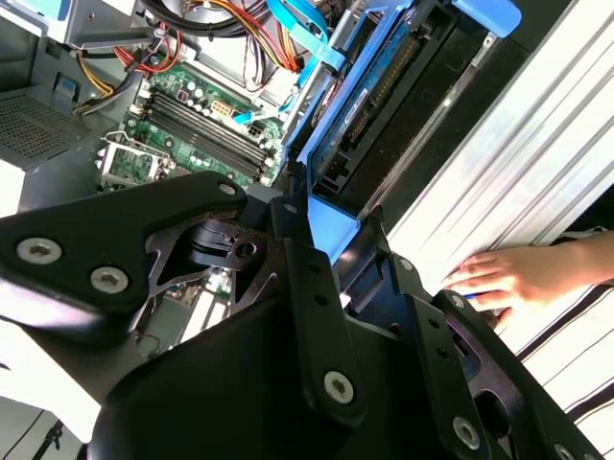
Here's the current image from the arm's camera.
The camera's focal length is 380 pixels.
### The spot at pixel <371, 411> is how far from the spot at pixel <468, 256>?
1) 46 centimetres
2) 26 centimetres
1

### i need the depth for the spot at pixel <365, 308>
1) 13 centimetres
2) 6 centimetres
1

### Along the viewing direction, how far away is the spot at pixel <274, 74>?
1) 143 centimetres
2) 59 centimetres
3) 38 centimetres
4) 92 centimetres
3

### What's the camera's distance to the spot at pixel <371, 411>?
1) 14 centimetres
2) 7 centimetres
3) 19 centimetres
4) 10 centimetres
2

### Need depth of the spot at pixel <144, 217> from the camera.
1) 8 centimetres
2) 15 centimetres
3) 26 centimetres
1

